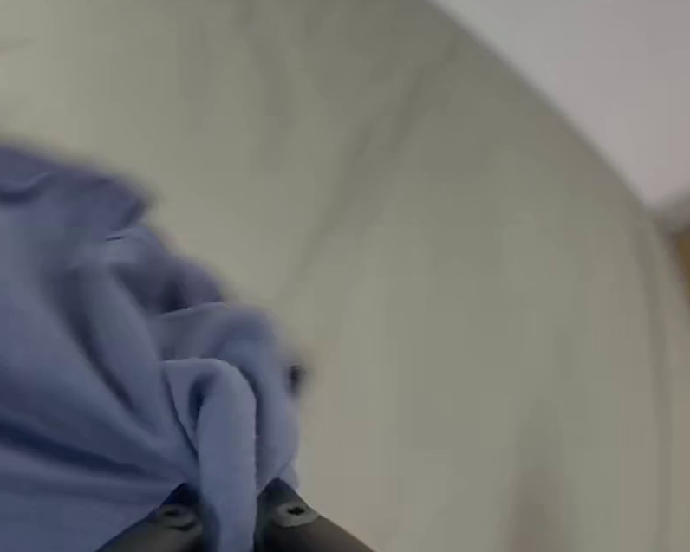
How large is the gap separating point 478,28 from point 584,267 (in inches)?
21.31

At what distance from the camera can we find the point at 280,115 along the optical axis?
13.94 inches

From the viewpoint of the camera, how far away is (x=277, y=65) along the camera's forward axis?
390 mm

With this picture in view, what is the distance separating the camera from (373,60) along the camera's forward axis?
505mm

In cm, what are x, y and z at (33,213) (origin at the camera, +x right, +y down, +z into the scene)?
(-13.9, -3.0, 19.1)

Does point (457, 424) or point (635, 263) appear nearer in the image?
point (457, 424)

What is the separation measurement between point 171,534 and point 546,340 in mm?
407

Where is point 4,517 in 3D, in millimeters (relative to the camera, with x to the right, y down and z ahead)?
(-117, 88, 132)

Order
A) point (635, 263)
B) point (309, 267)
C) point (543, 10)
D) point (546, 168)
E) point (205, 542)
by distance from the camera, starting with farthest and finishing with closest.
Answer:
point (543, 10) > point (635, 263) > point (546, 168) > point (309, 267) > point (205, 542)

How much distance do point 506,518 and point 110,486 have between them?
25.6 cm

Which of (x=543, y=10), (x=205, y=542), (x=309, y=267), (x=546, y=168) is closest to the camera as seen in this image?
(x=205, y=542)

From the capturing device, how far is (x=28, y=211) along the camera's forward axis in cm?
19.0

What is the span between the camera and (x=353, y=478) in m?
0.241

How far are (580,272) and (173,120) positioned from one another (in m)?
0.478

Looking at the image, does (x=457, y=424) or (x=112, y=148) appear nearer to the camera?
(x=112, y=148)

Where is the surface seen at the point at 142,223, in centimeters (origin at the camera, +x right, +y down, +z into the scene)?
(-10.2, -2.8, 23.4)

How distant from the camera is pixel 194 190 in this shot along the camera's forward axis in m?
0.270

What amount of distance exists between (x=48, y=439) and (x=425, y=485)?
0.204 m

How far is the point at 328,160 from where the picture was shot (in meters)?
0.359

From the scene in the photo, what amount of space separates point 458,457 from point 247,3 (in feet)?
1.409

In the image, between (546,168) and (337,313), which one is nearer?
(337,313)

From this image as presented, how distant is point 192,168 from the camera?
0.276 metres

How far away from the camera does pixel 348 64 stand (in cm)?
46.5
